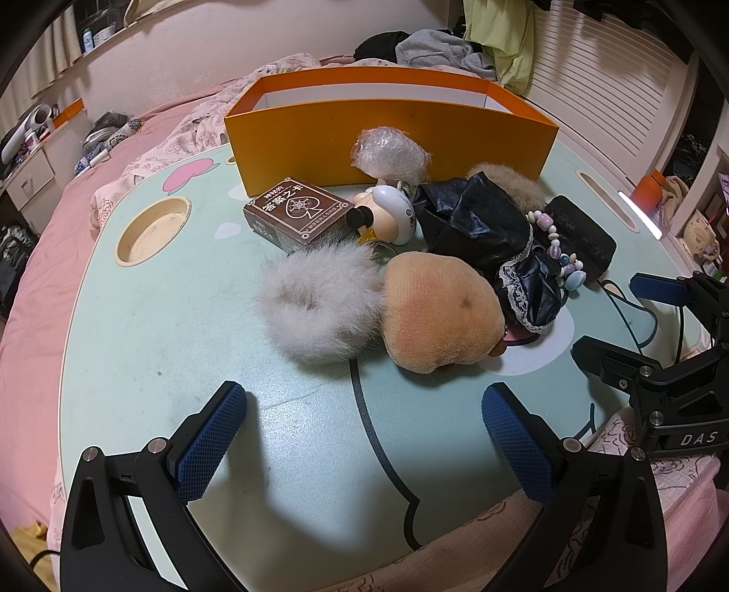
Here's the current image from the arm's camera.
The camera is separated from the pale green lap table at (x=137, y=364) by 0.12 m.
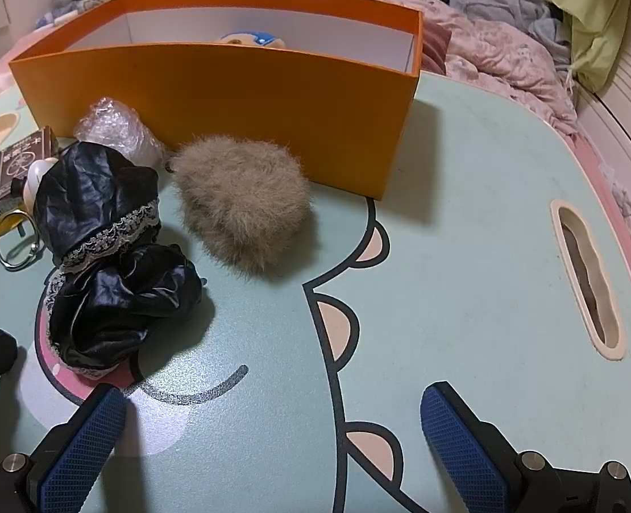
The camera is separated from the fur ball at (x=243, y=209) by 0.12 m.
